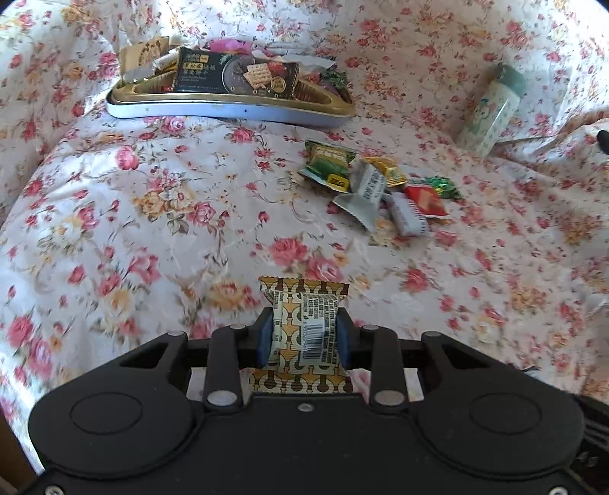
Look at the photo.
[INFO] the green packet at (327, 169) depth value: 24.4 cm.
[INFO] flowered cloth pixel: (171, 213)
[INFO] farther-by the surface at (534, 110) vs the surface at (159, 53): 7.0 cm.
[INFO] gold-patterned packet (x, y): (304, 327)
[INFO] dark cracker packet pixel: (236, 74)
